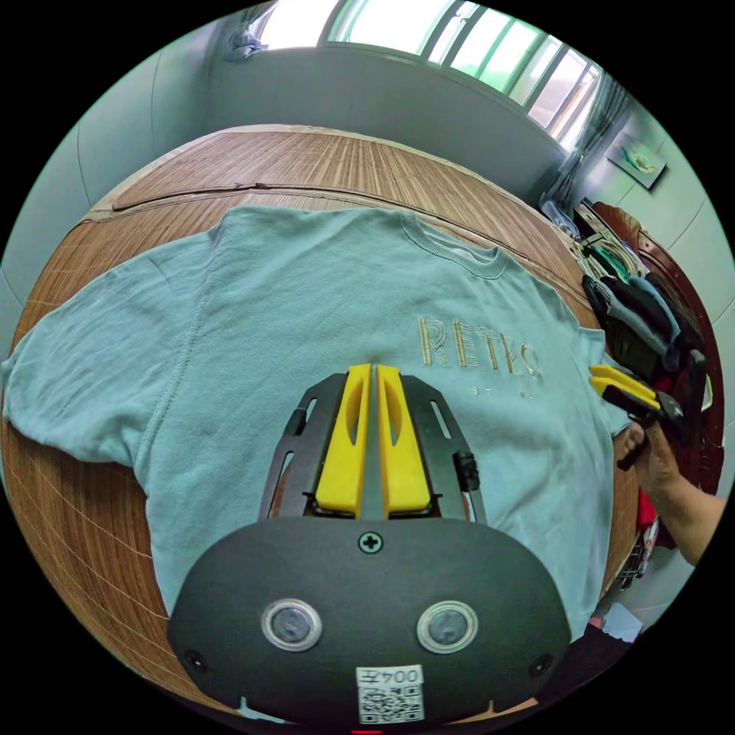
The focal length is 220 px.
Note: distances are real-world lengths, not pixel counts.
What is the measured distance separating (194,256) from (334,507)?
26.0cm

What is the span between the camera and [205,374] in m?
0.131

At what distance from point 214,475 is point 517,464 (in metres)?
0.250

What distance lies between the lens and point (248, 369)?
142mm

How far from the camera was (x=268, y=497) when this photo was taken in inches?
2.42

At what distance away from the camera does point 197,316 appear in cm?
14.2

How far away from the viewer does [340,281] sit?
19.2 centimetres

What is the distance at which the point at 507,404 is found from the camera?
188mm

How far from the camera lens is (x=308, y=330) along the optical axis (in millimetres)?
166

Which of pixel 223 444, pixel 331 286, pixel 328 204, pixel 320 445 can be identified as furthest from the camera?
pixel 328 204

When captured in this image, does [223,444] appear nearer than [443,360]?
Yes

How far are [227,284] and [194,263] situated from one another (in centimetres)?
6.2

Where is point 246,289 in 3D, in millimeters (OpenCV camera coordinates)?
(-107, -75, 163)

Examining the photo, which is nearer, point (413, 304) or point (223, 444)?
point (223, 444)

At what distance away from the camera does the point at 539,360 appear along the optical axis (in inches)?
9.41

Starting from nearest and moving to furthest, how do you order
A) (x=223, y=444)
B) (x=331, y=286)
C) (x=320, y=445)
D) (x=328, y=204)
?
(x=320, y=445) < (x=223, y=444) < (x=331, y=286) < (x=328, y=204)

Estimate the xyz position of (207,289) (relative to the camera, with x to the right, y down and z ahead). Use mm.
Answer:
(-144, -75, 152)

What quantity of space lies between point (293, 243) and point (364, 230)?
0.088m

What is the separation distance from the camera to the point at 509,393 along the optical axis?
19.6 centimetres

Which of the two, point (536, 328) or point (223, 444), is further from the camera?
point (536, 328)

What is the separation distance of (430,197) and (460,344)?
0.382 m

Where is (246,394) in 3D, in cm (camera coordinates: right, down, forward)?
(-8.5, 1.4, 13.6)

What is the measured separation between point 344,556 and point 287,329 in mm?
155
